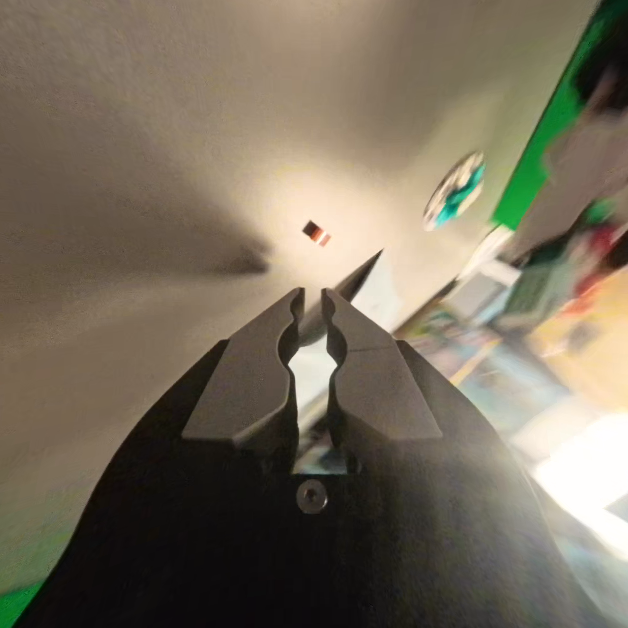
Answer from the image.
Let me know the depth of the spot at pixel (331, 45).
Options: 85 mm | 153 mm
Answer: 85 mm
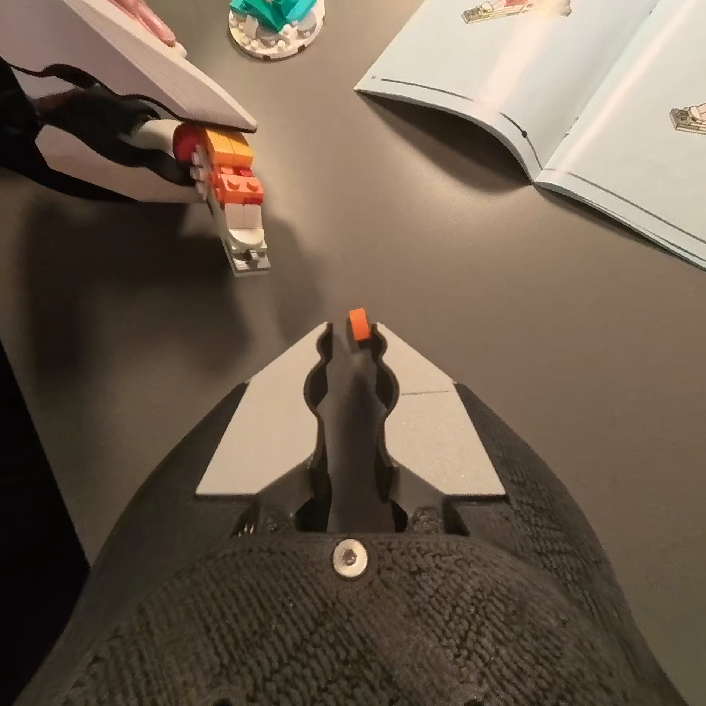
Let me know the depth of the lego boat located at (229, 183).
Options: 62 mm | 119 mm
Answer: 119 mm
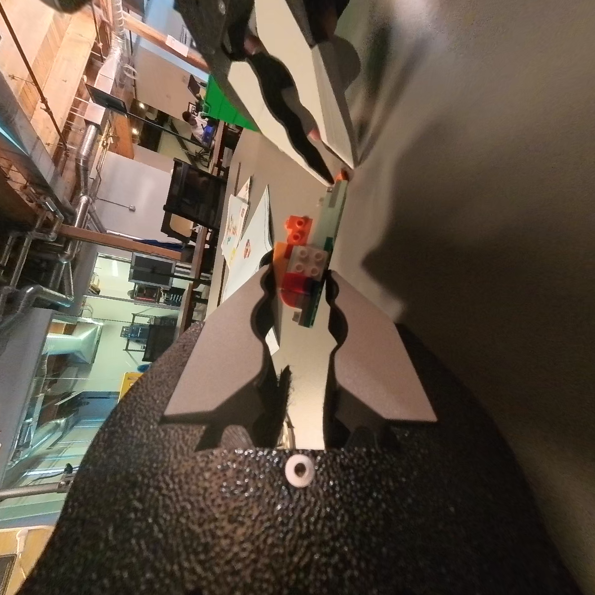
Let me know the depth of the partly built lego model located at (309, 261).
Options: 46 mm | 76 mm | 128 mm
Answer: 128 mm
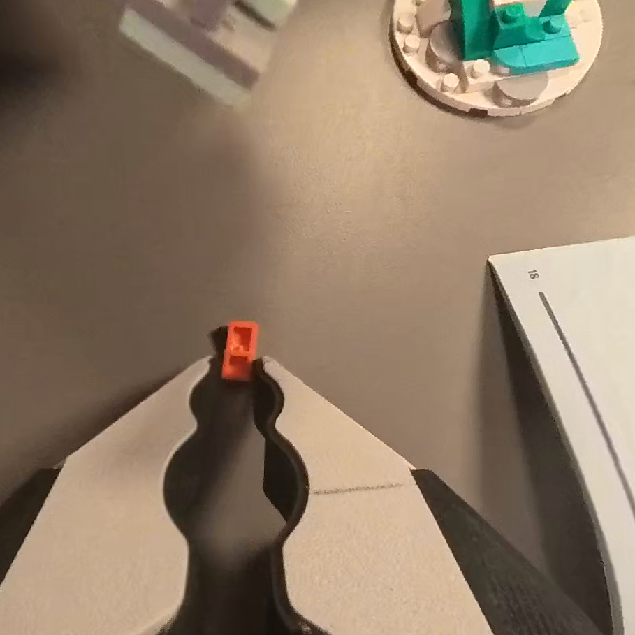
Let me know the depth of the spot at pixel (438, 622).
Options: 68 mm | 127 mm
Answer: 68 mm
